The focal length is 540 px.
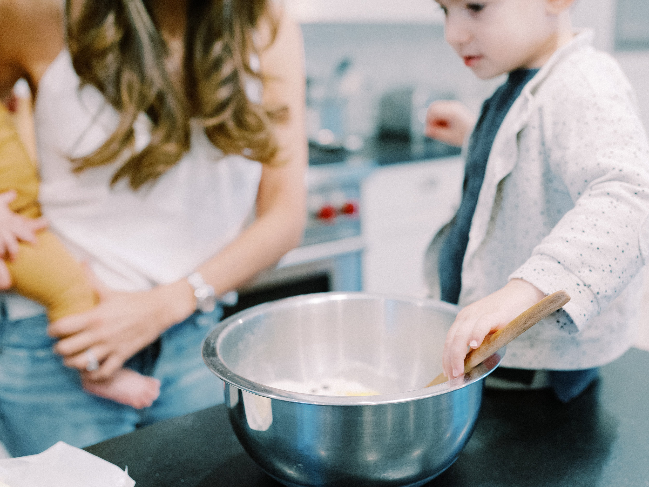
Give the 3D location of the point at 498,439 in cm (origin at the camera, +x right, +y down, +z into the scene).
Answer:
(18, 20, 54)

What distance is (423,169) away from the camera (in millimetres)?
2117

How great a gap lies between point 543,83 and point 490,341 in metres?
0.34

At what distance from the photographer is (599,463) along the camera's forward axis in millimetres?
499

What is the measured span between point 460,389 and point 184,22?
2.46 ft

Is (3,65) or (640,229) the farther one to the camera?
(3,65)

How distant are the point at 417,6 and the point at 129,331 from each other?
1979 mm

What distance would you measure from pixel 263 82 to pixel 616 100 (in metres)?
0.56

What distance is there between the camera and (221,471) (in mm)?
514

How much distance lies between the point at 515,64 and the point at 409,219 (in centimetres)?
149

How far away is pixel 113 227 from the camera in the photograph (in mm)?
857

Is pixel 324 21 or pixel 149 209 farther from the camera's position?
pixel 324 21

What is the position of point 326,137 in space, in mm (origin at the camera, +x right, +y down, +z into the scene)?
(10, -447, 2273)

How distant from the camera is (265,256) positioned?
906 mm

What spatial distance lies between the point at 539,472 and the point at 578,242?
8.4 inches

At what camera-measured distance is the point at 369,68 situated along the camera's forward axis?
8.48 feet

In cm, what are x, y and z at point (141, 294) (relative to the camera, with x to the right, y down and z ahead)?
(-27, 8, 80)

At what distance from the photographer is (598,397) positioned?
62 centimetres

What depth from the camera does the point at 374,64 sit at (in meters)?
2.59

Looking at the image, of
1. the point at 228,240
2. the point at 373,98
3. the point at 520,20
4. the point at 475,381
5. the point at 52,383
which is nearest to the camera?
the point at 475,381

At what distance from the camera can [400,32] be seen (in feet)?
8.63

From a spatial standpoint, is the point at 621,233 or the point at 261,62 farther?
the point at 261,62

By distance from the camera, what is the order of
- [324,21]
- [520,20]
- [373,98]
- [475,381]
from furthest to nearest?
[373,98] → [324,21] → [520,20] → [475,381]
